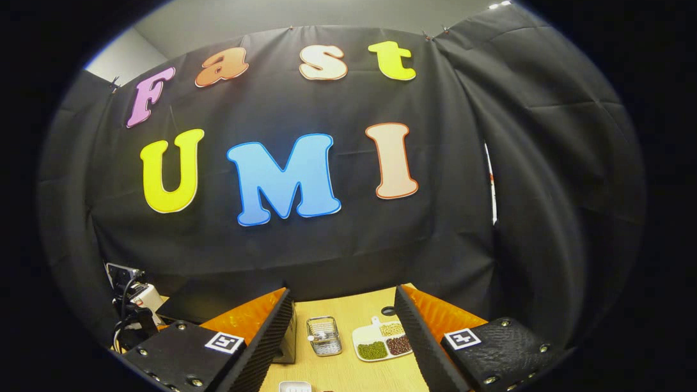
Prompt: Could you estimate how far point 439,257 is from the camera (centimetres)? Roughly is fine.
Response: It's about 71 centimetres away.

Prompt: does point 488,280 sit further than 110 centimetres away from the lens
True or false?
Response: False.

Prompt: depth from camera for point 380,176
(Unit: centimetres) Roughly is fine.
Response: I'd estimate 68 centimetres.

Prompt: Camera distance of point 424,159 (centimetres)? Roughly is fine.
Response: Around 71 centimetres.

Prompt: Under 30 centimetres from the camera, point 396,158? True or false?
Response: False.

